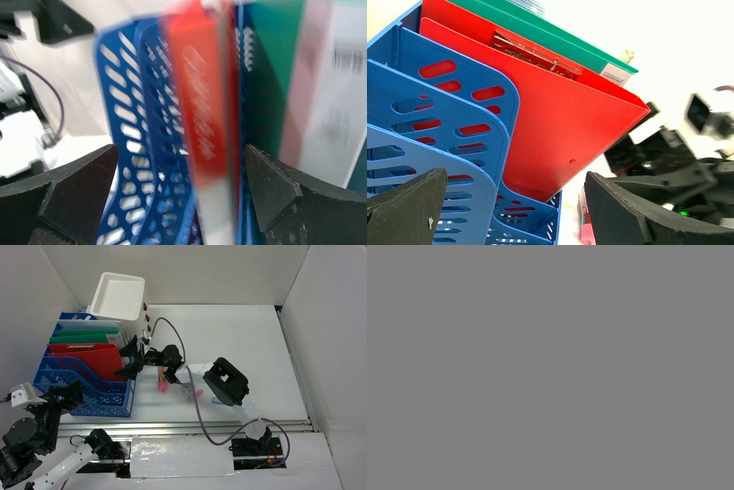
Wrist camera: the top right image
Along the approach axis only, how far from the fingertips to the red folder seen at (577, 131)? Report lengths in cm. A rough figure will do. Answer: ~11cm
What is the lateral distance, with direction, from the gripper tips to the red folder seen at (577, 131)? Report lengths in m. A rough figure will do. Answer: right: 0.06m
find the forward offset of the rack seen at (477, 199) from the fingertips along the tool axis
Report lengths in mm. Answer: ~9mm
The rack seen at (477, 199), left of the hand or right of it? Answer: left
